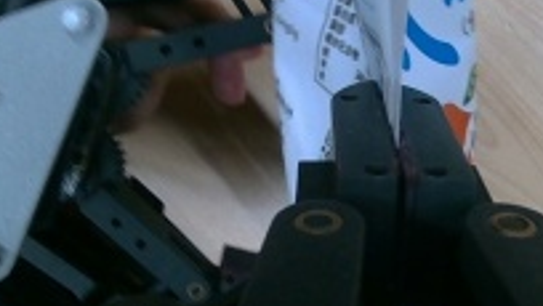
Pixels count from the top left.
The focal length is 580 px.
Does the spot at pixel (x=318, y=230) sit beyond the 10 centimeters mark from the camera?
no
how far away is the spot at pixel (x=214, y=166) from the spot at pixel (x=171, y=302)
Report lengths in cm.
It's about 22.2 centimeters.
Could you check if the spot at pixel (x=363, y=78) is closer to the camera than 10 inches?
yes
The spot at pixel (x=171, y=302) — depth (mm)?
I'd say 65 millimeters.
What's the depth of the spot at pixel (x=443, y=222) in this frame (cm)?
I'd say 7.9 centimeters.
